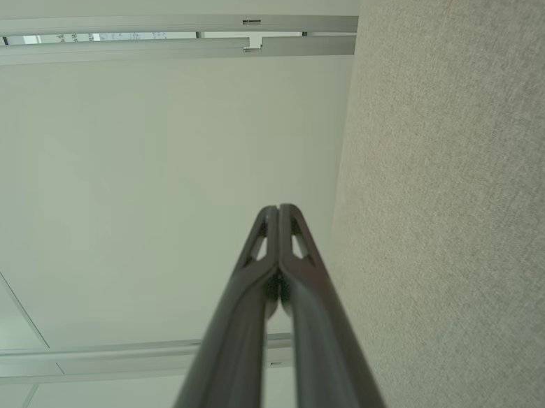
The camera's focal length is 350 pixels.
Find the distance between the spot at pixel <109, 337> and the camera. (Unit: cm) Number only.
122
If I'm looking through this camera, how far away is the spot at pixel <190, 217> in cm? Number only.
93
Of the spot at pixel <468, 331> and the spot at pixel <175, 193>, which has the smaller depth?
spot at pixel <468, 331>
Estimate the camera's range to the spot at pixel <306, 7>. (Unit: cm) Number only.
65
Compute the depth of the spot at pixel <467, 82> in camera coordinates. (Unit: cm) Number only.
19
Not the pixel distance, the real one: how far is the spot at pixel <467, 82> from the spot at pixel <109, 337> in cm? Number only.
135
